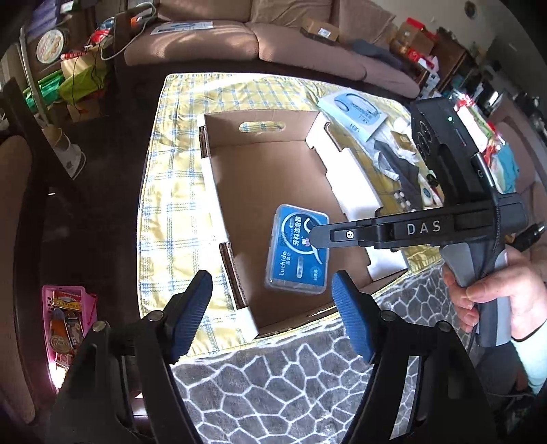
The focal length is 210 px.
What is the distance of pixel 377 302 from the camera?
0.238 metres

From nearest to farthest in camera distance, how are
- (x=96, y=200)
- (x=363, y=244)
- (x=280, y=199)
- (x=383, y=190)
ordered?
(x=363, y=244), (x=280, y=199), (x=383, y=190), (x=96, y=200)

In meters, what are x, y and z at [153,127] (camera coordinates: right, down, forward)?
(-0.196, -0.152, 0.285)

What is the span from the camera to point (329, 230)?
16.2 centimetres

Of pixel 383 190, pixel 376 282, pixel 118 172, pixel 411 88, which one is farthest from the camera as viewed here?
pixel 411 88

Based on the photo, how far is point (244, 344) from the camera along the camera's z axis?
18.3 cm

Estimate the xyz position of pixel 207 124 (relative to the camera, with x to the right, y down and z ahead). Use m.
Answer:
(-0.084, -0.124, 0.246)

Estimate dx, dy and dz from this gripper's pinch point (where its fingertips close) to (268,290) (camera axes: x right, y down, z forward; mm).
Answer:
(-4, 39, 82)

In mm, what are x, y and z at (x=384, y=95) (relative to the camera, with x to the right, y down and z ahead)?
(745, -826, 1072)

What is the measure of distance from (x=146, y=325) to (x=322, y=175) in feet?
0.957

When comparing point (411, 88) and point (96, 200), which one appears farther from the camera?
point (411, 88)

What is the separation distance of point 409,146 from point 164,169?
0.500 meters

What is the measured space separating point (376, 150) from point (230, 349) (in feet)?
1.404

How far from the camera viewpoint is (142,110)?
0.821 m

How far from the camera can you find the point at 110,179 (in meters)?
0.647

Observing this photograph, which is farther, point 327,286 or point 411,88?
point 411,88

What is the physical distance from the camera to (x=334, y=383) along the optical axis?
179mm

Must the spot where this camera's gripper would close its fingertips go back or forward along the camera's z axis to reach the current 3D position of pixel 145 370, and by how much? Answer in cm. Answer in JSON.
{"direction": "back", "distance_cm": 8.7}

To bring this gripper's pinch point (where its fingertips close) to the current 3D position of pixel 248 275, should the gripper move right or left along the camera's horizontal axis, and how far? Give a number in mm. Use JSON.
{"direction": "left", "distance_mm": 24}

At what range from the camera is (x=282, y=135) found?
1.011ft

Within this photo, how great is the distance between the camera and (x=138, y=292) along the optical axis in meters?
0.178

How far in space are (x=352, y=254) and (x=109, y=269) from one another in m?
0.685

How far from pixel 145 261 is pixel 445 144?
284 mm

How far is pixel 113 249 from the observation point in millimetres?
545

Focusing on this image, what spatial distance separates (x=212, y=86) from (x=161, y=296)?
0.406 m

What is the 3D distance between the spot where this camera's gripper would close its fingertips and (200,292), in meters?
0.050

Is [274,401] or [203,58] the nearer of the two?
[274,401]
